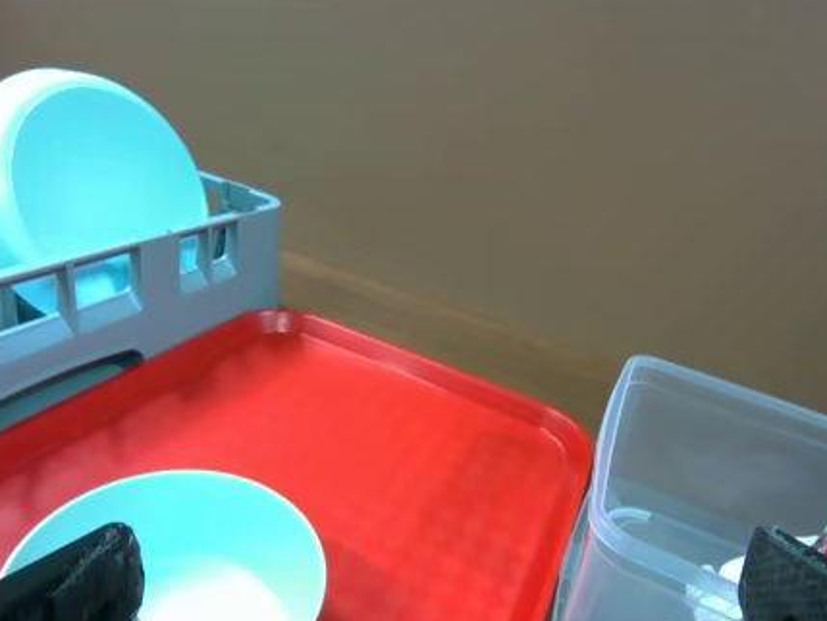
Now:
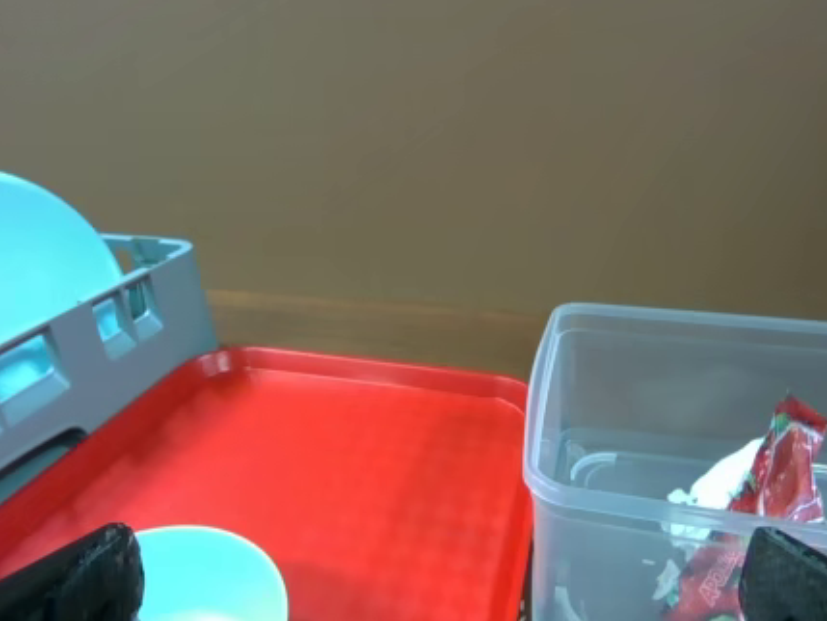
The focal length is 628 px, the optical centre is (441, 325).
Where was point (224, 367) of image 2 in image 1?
[282, 328]
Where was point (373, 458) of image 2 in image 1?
[411, 454]
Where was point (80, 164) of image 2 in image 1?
[184, 98]
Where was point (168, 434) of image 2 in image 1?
[218, 380]
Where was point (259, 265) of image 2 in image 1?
[330, 236]
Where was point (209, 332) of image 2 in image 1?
[273, 290]
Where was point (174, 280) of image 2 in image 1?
[256, 232]
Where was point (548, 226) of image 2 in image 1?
[624, 272]
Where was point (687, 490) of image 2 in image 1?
[716, 568]
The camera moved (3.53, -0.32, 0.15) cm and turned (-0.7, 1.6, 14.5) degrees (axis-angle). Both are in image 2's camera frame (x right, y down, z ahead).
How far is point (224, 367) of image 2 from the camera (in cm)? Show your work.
Match in image 1: (282, 328)
Lens distortion: small
With the camera's turn undone = (282, 328) rotated by (0.7, -1.6, -14.5) degrees = (268, 363)
Parallax in x = 268 − 224 = 44 px
Pixels from centre = 268 − 441 = -173 px
Depth = (focal length × move right − pixels from centre × move ahead) ÷ parallax = (628 × 3.53 − (-173) × 0.15) ÷ 44 = (2216.84 − (-25.95)) ÷ 44 = 2242.79 ÷ 44 = 51.0 cm
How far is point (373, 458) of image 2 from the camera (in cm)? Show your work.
Match in image 1: (411, 454)
Lens distortion: small
With the camera's turn undone = (411, 454) rotated by (0.7, -1.6, -14.5) degrees = (426, 452)
Parallax in x = 426 − 373 = 53 px
Pixels from centre = 426 − 441 = -15 px
Depth = (focal length × move right − pixels from centre × move ahead) ÷ parallax = (628 × 3.53 − (-15) × 0.15) ÷ 53 = (2216.84 − (-2.25)) ÷ 53 = 2219.09 ÷ 53 = 41.9 cm
